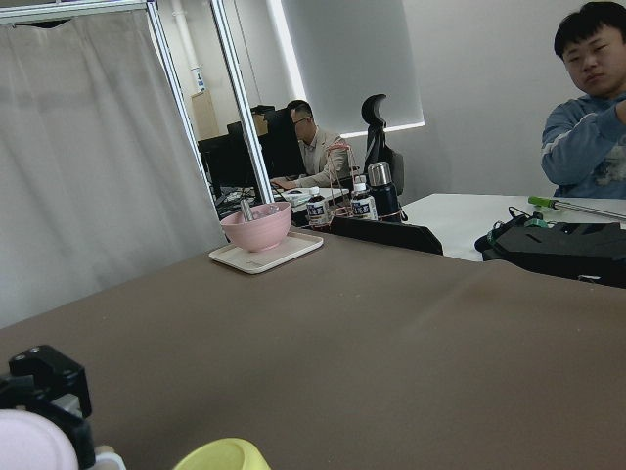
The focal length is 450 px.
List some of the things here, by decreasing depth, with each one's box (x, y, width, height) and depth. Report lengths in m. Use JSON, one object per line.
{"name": "gray curtain", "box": [0, 11, 226, 316], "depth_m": 1.747}
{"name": "white bottle", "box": [306, 186, 25, 41], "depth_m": 1.302}
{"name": "green screwdriver", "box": [528, 196, 98, 25], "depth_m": 1.291}
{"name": "black thermos", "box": [368, 162, 34, 61], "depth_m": 1.216}
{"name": "beige tray", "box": [209, 231, 114, 43], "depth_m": 1.185}
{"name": "white bottle", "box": [351, 182, 27, 38], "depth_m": 1.185}
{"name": "pink bowl", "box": [220, 202, 71, 50], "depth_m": 1.167}

